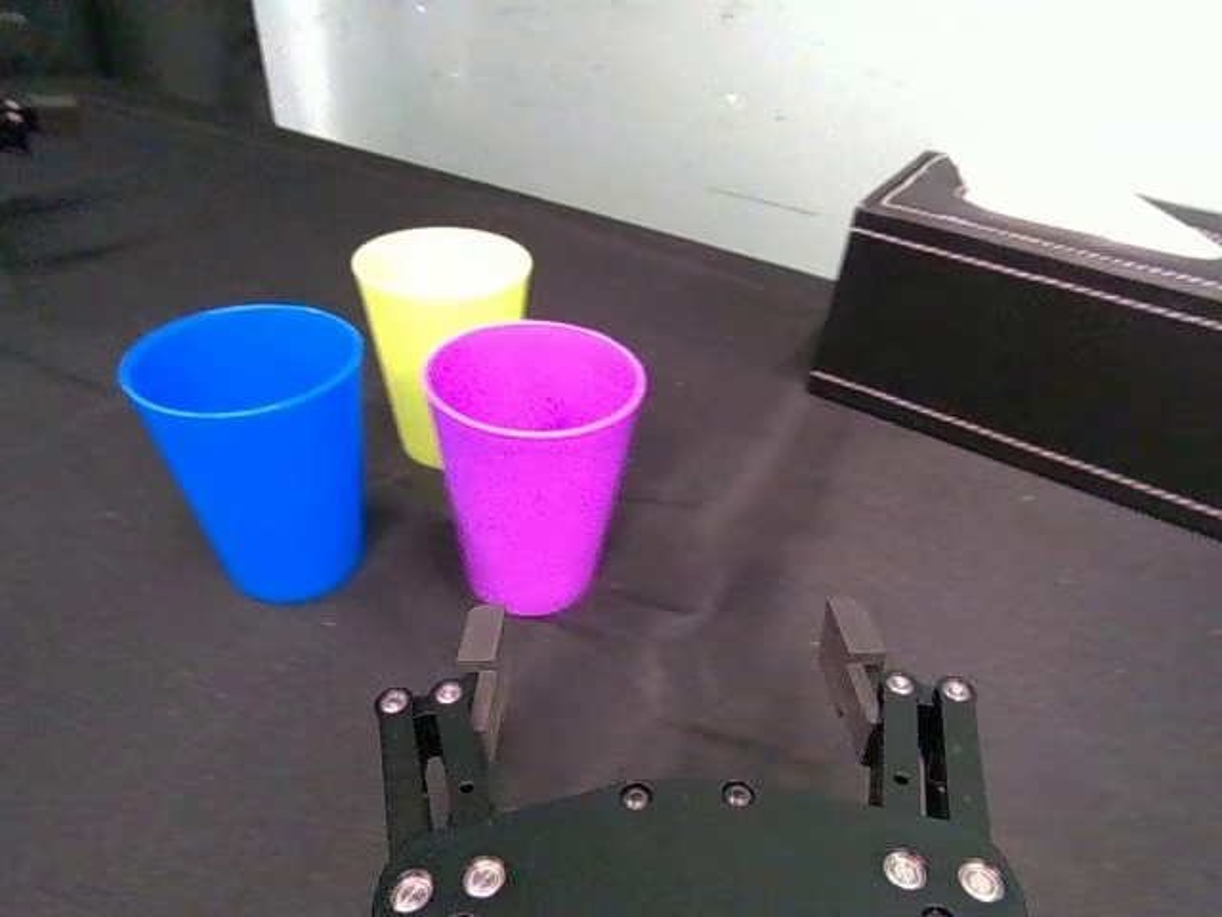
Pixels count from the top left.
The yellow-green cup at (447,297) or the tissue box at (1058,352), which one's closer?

The yellow-green cup is nearer.

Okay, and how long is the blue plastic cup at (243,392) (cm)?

Looks like 9.1 cm.

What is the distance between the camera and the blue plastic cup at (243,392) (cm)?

The camera is 24.9 cm from the blue plastic cup at (243,392).

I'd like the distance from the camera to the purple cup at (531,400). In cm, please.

About 25.5 cm.

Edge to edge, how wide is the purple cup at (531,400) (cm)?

Roughly 5.4 cm.

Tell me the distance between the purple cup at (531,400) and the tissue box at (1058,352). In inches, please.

Close to 8.5 in.

